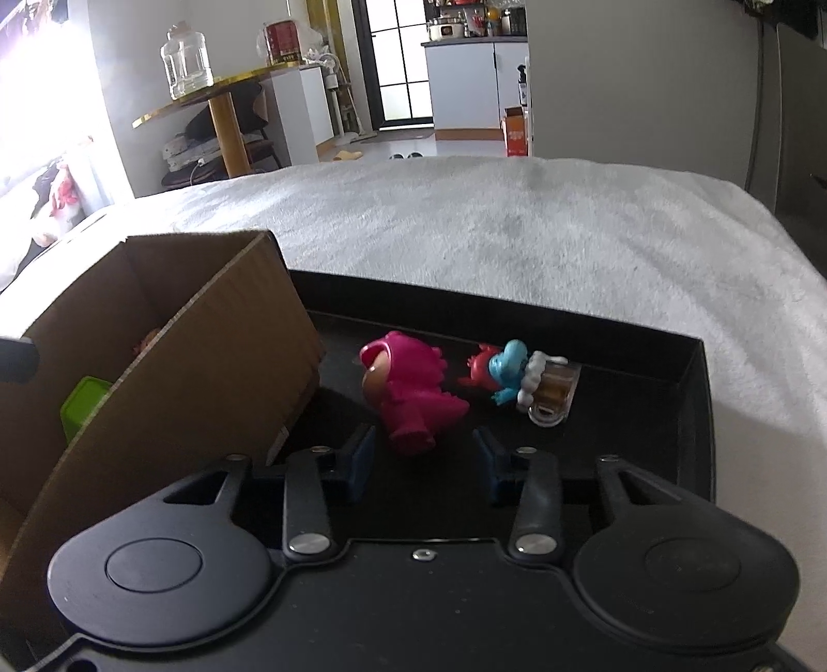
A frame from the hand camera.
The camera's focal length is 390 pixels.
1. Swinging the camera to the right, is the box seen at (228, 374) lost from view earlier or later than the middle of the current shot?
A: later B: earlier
B: earlier
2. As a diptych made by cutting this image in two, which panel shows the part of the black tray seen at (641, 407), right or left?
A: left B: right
B: right
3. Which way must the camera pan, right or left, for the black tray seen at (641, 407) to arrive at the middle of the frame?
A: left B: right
B: right
